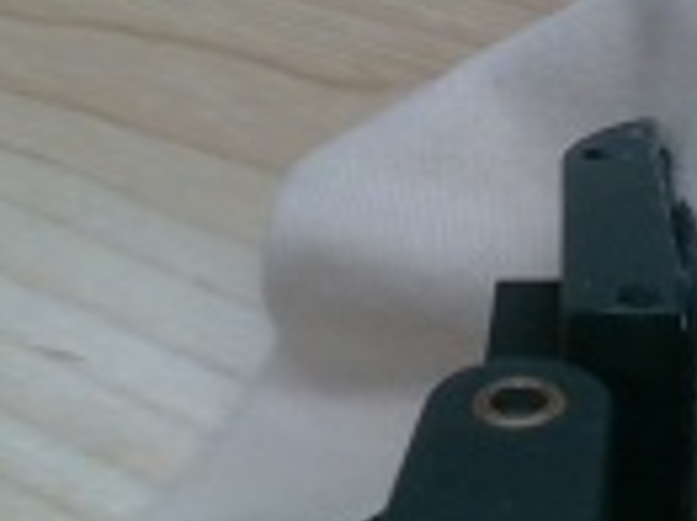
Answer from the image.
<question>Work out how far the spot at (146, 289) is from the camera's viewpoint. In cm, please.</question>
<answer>14.5 centimetres</answer>
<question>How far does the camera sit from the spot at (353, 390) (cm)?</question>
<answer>11.1 centimetres</answer>
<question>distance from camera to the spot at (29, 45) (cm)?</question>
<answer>16.9 centimetres</answer>
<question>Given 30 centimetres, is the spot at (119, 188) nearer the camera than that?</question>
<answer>Yes</answer>
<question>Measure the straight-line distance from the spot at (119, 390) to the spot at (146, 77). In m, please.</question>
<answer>0.046 metres</answer>
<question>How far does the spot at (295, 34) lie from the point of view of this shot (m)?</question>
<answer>0.162 metres</answer>
